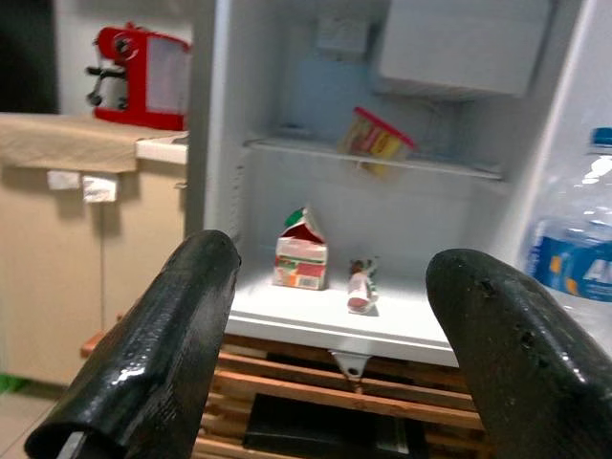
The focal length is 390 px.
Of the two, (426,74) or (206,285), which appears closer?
(206,285)

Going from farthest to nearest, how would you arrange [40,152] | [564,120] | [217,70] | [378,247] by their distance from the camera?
1. [40,152]
2. [378,247]
3. [217,70]
4. [564,120]

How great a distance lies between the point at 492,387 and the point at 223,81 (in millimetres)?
369

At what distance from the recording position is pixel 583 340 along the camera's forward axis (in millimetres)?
62

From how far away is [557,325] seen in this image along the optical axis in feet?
0.21

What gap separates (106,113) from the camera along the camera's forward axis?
3.602 feet

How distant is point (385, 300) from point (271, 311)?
5.93 inches

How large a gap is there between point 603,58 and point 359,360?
351 millimetres

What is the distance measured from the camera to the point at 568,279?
0.26m

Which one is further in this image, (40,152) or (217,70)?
(40,152)

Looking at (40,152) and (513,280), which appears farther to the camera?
(40,152)

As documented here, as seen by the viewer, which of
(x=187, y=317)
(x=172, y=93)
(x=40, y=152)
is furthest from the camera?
(x=172, y=93)

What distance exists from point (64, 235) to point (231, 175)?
648mm

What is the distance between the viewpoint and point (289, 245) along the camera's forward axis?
49.2 cm

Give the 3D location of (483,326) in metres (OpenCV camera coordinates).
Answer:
(0.036, 0.021, 0.077)

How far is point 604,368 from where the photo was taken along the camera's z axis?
58mm

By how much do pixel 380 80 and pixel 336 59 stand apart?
0.561ft

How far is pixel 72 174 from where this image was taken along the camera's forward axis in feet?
2.67

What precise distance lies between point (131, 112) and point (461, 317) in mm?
1182

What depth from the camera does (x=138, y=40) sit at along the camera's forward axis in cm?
103.6

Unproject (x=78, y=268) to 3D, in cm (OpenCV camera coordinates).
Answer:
(-53.1, 10.4, 90.6)

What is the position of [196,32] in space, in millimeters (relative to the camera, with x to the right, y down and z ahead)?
(-103, -183, 368)

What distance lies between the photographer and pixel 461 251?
9.2 centimetres
